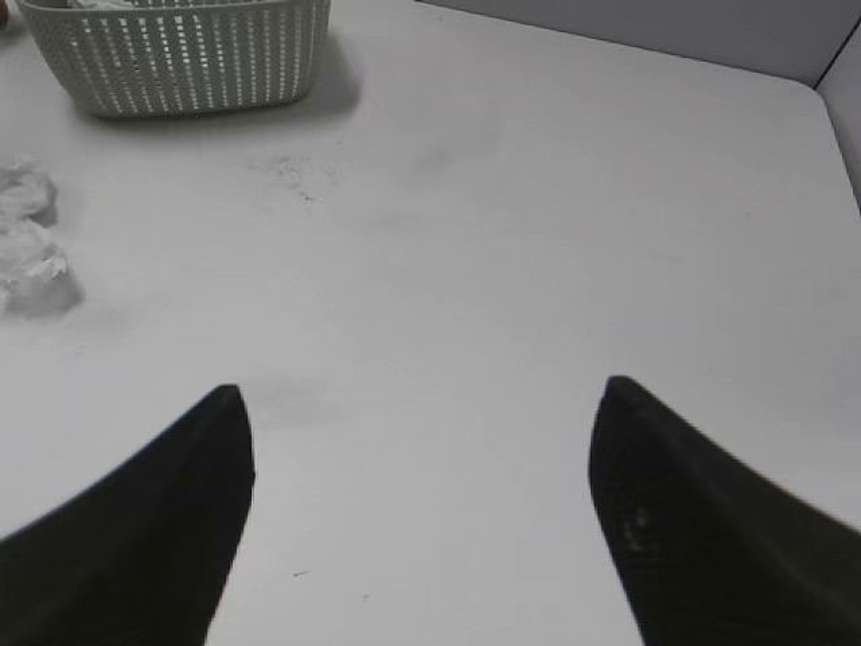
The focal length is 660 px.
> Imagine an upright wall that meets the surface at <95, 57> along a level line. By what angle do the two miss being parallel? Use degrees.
6
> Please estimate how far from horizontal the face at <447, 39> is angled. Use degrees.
0
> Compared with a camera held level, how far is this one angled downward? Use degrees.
54
